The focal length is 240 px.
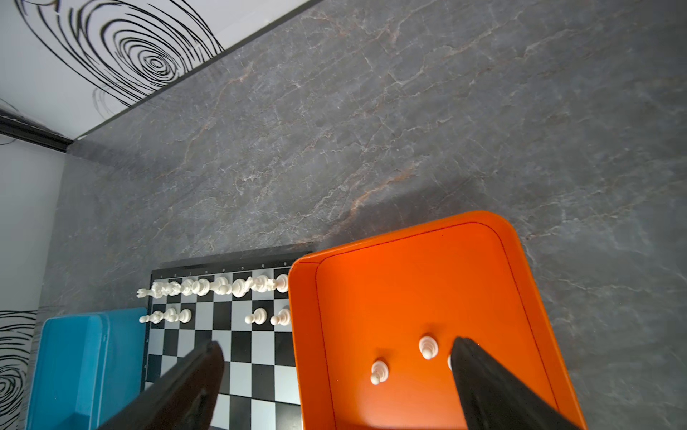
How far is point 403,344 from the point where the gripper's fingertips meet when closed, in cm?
15.6

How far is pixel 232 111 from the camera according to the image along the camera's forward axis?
383 millimetres

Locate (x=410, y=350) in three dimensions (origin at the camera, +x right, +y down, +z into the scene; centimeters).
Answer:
(6.8, 11.6, 21.9)

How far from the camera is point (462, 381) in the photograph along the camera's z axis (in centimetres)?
8.8

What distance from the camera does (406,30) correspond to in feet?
0.924

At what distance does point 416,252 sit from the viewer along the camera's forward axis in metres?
0.232

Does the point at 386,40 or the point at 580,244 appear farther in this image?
the point at 386,40

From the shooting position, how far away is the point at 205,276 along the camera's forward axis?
12.64 inches

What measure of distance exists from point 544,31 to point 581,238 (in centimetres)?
18.1

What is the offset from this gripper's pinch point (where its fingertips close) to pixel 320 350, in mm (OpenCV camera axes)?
(-15, 78, 147)

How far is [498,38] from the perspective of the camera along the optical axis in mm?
239

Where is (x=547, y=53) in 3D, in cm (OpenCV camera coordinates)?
(19.4, -13.7, 21.9)

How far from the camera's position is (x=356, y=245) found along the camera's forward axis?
201 millimetres

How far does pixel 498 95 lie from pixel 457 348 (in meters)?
0.235

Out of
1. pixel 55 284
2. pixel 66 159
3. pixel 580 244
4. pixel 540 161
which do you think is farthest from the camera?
pixel 66 159

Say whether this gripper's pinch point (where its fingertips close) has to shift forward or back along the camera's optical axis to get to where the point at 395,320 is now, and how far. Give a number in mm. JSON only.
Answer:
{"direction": "forward", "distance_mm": 134}

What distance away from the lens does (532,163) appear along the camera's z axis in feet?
0.687

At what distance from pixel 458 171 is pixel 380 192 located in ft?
0.256

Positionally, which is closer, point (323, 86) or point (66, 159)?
point (323, 86)

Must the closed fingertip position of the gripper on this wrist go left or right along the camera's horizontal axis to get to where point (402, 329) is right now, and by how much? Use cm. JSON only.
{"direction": "right", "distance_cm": 6.3}

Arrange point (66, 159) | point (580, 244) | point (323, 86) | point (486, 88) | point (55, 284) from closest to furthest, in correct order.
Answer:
point (580, 244) < point (486, 88) < point (323, 86) < point (55, 284) < point (66, 159)

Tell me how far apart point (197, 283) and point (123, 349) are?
7.37 inches

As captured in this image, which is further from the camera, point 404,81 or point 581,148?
point 404,81

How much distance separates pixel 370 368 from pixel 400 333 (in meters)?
0.044

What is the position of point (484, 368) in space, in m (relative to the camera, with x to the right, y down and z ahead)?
(0.046, 0.045, 0.075)

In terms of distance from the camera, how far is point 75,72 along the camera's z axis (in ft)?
1.602

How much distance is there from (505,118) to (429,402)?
249 millimetres
